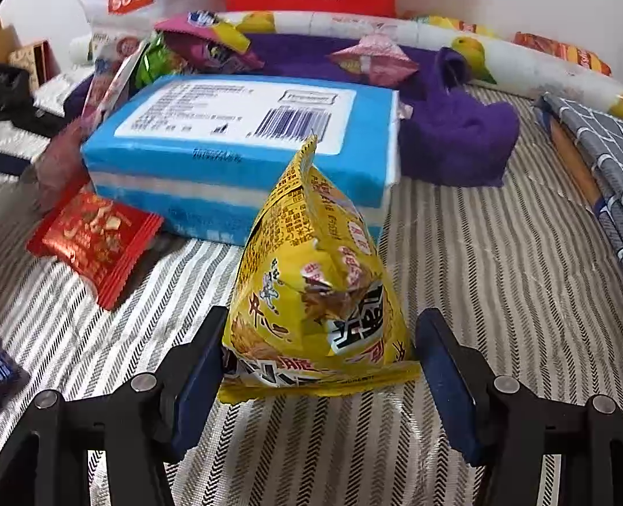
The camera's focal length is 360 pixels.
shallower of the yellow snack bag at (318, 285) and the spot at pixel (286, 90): the yellow snack bag at (318, 285)
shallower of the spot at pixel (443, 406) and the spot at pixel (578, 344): the spot at pixel (443, 406)
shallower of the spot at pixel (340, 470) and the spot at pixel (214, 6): the spot at pixel (340, 470)
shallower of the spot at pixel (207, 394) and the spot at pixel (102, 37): the spot at pixel (207, 394)
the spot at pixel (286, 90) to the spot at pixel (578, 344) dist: 0.201 m
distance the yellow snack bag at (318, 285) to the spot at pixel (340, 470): 0.078 m
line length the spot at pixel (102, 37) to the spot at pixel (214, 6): 0.346 m
